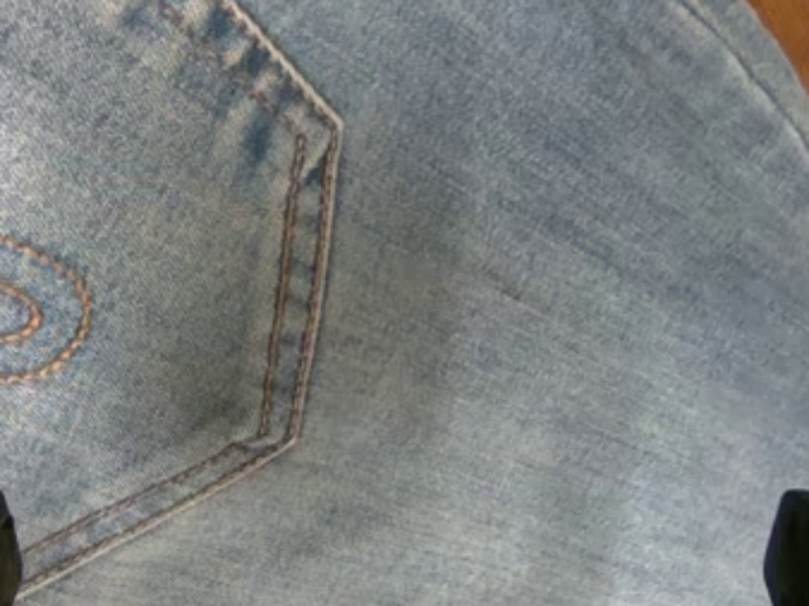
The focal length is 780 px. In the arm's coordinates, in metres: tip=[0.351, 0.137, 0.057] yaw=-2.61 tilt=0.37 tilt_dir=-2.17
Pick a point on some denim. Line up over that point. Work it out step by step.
Denim: pixel (250, 200)
Spot straight below the gripper: (280, 319)
Gap right in the image ~ -0.005 m
Gap up in the image ~ 0.026 m
Image right, in the arm's axes = (cos(yaw), sin(yaw)) = (cos(-2.61), sin(-2.61)) = (-0.862, -0.507)
Image up, in the arm's axes = (-sin(yaw), cos(yaw)) = (0.507, -0.862)
Move = gap right * image right + gap up * image up = -0.005 * (-0.862, -0.507) + 0.026 * (0.507, -0.862) = (0.017, -0.020) m
Target = tip + move = (0.351, 0.137) + (0.017, -0.020) = (0.368, 0.117) m
Distance to move = sqrt(0.017**2 + (-0.020)**2) = 0.026 m
Lined up already (within 0.02 m)? 0.026 >= 0.02, so no
